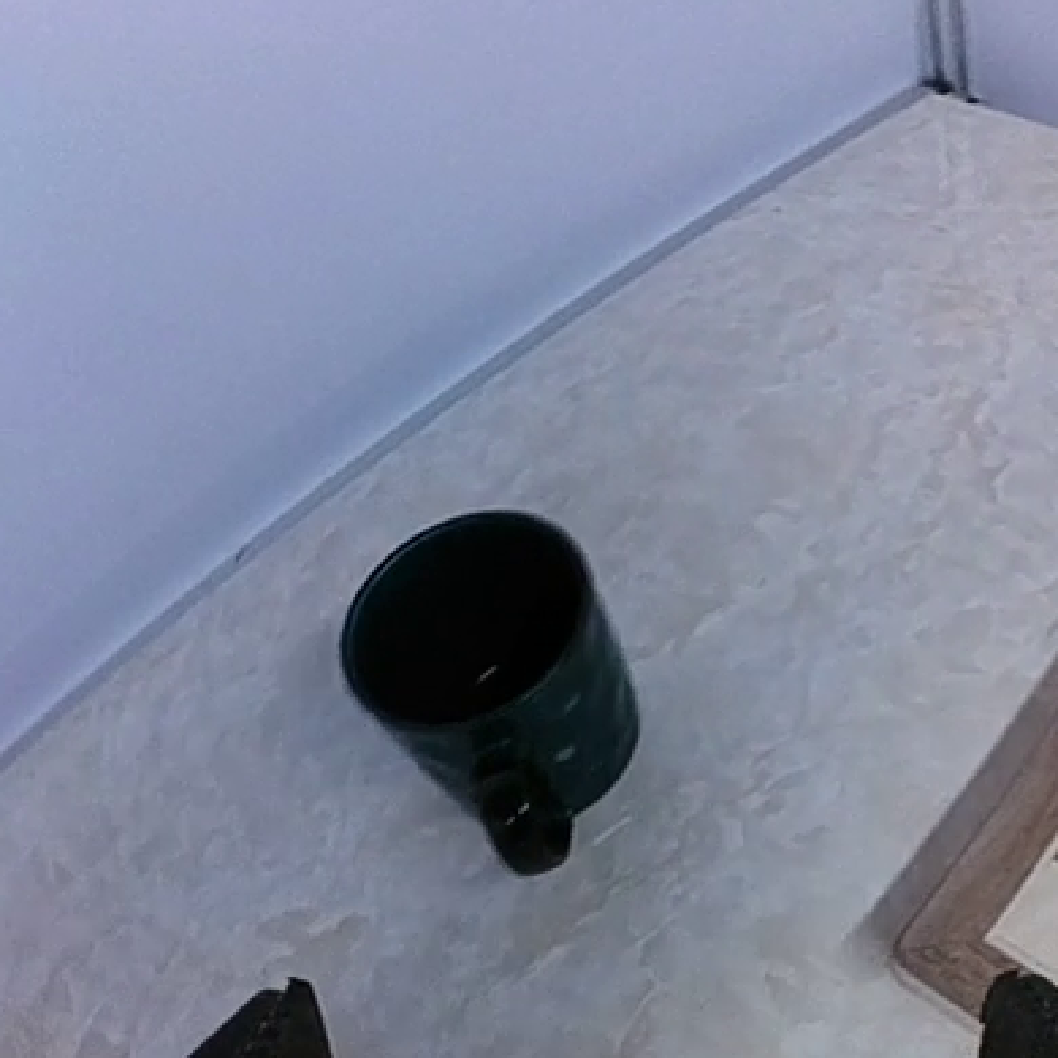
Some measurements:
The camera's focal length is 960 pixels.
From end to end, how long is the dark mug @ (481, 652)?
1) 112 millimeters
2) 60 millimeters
1
